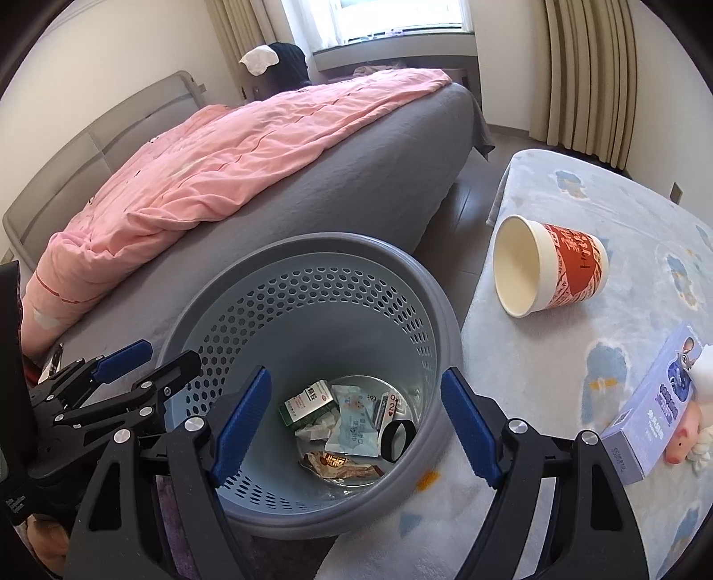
the point at (525, 195) depth value (inches): 10.9
the point at (523, 331) depth beyond the point at (495, 457) (inches): 4.4
the point at (153, 230) distance from viewpoint (inches): 10.9
the point at (339, 193) distance to camera (inches): 14.9
the point at (203, 364) depth (inches): 10.1
the point at (324, 475) depth (from camera) (inches): 12.9
